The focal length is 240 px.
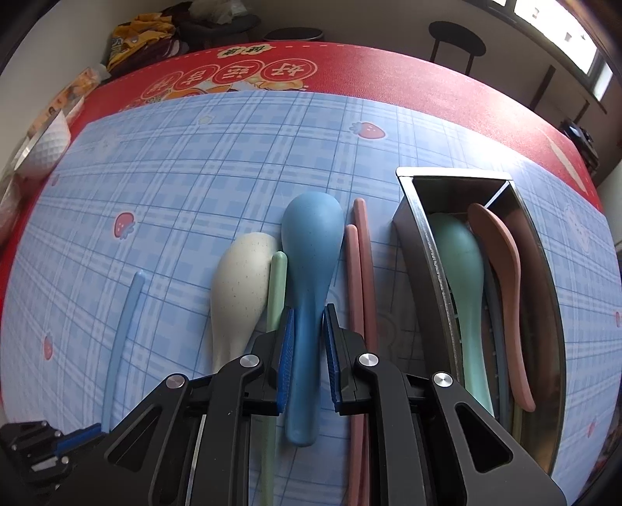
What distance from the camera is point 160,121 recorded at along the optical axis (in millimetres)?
210

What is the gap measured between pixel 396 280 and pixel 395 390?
0.082 metres

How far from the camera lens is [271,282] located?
119 millimetres

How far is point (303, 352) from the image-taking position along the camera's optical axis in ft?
0.364

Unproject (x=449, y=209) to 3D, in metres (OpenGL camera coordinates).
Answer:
(0.096, 0.033, -0.140)

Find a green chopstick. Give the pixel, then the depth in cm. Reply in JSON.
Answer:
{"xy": [277, 288], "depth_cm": 11.8}

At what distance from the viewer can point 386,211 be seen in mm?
151

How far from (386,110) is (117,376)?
322mm

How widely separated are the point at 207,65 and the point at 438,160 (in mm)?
366

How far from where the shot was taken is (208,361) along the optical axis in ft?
0.392

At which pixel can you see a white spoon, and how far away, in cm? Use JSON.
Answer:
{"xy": [241, 288], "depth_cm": 11.5}

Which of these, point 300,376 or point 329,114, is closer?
point 300,376

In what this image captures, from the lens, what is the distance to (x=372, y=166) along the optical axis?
0.166 meters

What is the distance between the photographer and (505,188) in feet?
0.382

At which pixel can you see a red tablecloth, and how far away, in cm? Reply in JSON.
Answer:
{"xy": [389, 70], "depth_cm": 23.6}

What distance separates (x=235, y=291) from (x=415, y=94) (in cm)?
28.1

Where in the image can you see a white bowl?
[47,148]

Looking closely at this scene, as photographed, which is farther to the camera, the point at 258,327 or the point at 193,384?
the point at 258,327

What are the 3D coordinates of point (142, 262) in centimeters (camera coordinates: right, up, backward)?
(-11.8, -0.3, -14.4)

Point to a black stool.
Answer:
[457, 43]

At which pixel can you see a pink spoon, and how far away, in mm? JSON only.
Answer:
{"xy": [502, 273], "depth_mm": 115}

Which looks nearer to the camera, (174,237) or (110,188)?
(174,237)

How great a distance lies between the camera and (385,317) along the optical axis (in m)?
0.127
